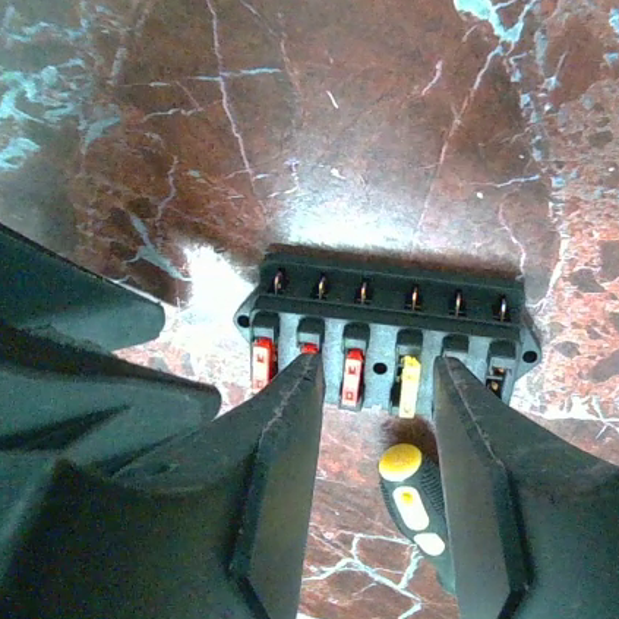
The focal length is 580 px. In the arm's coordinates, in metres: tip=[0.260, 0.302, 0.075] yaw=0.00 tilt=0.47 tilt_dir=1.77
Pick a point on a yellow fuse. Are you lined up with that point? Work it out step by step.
Yellow fuse: pixel (411, 363)
Where the gripper would land: (380, 285)
Gap right in the picture ≈ 0.012 m
Gap up in the picture ≈ -0.016 m
Picture right, in the arm's axes = (cos(yaw), sin(yaw)) = (cos(0.00), sin(0.00)) = (1.000, 0.000)
Picture up, in the arm's axes = (-sin(yaw), cos(yaw)) = (0.000, 1.000)
Move = gap right × picture right + gap up × picture up = 0.012 × (1.000, 0.000) + (-0.016) × (0.000, 1.000) = (0.012, -0.016) m
Target = tip + move = (0.260, 0.302) + (0.012, -0.016) = (0.272, 0.286) m
Distance to move = √(0.012² + (-0.016)²) = 0.02000 m
Lined up (within 0.02 m)? 0.02000 ≥ 0.02, so no
